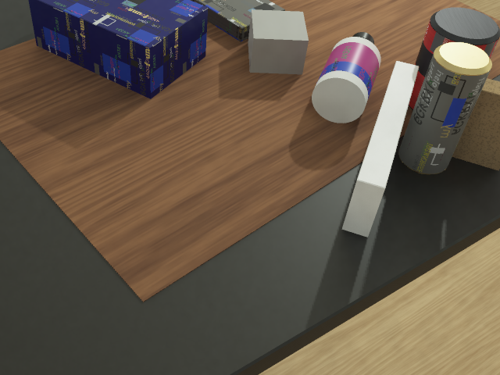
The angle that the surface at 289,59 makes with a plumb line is 0°.
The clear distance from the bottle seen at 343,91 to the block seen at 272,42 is 3 cm.
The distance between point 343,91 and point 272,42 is 12 cm.
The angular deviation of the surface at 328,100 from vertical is 0°.
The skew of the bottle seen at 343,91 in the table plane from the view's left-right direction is 71°.
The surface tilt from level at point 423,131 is 90°.
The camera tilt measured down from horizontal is 45°.
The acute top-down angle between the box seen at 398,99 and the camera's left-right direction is 71°.
